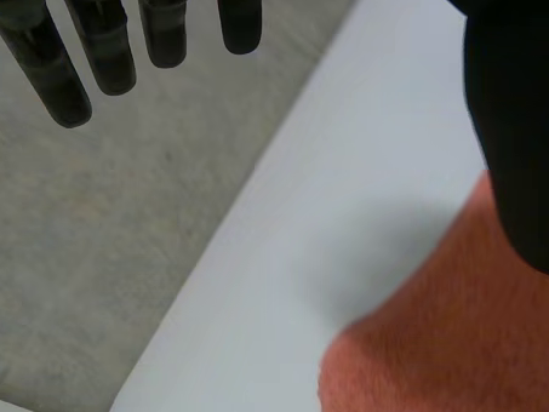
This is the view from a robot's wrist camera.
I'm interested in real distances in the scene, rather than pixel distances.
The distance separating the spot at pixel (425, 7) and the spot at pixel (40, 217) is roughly 18.0 inches.
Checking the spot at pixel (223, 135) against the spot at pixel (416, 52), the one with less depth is the spot at pixel (416, 52).
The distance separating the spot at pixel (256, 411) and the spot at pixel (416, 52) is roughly 11.6 inches.
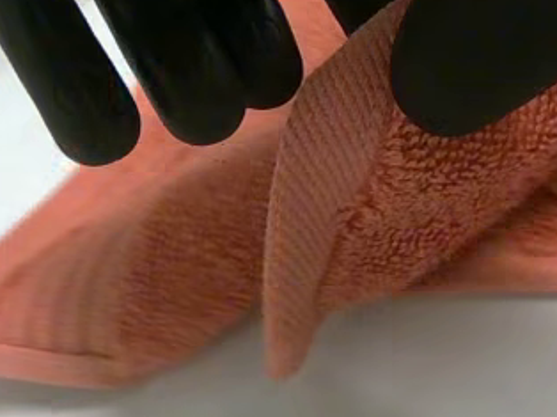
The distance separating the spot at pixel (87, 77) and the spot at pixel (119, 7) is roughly 0.6 inches.
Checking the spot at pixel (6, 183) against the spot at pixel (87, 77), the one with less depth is the spot at pixel (87, 77).
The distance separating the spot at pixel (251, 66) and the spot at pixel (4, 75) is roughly 13.0 inches.
